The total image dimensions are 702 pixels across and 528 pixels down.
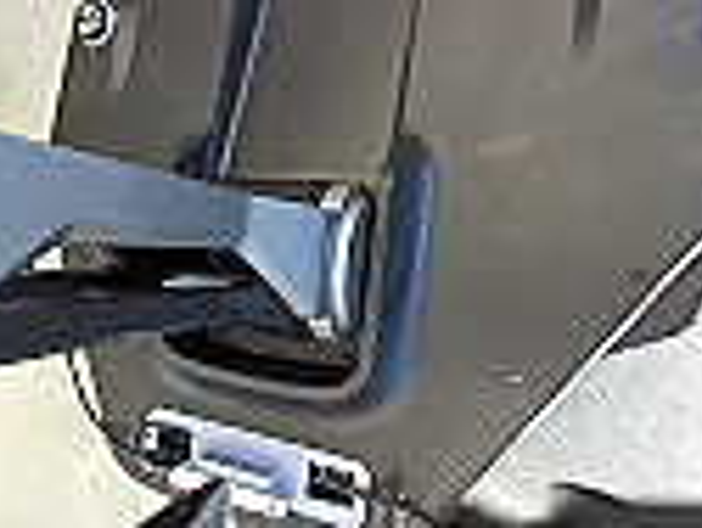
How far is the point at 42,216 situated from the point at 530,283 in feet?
1.037

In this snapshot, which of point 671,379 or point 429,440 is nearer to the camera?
point 429,440

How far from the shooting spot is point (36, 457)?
3.078 ft

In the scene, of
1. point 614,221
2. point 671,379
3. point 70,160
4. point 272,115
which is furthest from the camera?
point 671,379

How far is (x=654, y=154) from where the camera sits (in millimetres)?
365

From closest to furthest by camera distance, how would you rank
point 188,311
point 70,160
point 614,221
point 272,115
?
point 70,160 → point 188,311 → point 614,221 → point 272,115

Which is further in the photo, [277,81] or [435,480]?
[277,81]

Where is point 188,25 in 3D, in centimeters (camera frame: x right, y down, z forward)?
(-16.9, -24.8, 51.6)

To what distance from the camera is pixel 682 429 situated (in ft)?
2.025

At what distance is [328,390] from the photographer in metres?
0.382

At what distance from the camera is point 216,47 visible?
499 millimetres

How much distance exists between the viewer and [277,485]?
1.365 feet

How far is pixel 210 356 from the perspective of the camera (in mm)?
455

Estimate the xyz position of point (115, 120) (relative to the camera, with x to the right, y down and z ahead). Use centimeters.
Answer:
(-25.4, -15.5, 53.1)

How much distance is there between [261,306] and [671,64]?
1.079 feet

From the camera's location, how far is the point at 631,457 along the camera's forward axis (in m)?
0.635

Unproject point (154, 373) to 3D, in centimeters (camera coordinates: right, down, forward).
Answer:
(-19.5, 10.9, 49.1)

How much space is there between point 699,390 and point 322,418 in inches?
18.46

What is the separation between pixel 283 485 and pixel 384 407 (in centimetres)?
11.3

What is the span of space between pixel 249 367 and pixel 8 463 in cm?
84.6

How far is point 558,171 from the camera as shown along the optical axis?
381 mm

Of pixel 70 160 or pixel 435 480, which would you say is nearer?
pixel 70 160

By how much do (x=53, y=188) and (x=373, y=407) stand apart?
0.294 metres
